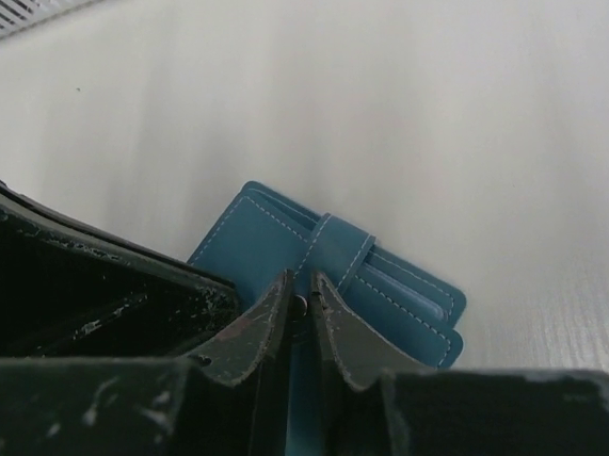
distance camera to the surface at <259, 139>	8 inches
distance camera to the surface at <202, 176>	8 inches
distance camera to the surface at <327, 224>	6 inches
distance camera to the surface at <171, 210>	8 inches
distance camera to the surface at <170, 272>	5 inches
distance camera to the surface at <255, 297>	6 inches
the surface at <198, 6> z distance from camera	9 inches
